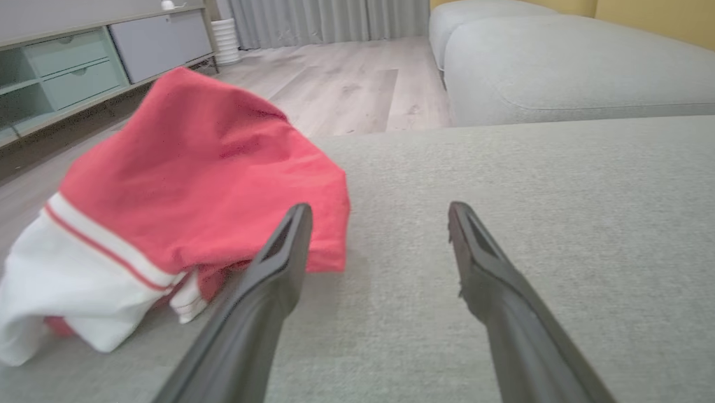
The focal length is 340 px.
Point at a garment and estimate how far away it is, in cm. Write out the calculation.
Location: (159, 218)
Opposite edges: (7, 257), (317, 149)
Apparent span = sqrt((317 - 7)**2 + (257 - 149)**2) = 328 px
Physical span ~ 19.2 cm
Depth = focal length * physical span / apparent span = 340 * 19.2 / 328 = 19.9 cm
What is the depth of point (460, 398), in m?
0.156
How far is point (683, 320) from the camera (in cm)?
17.0
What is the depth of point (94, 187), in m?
0.184
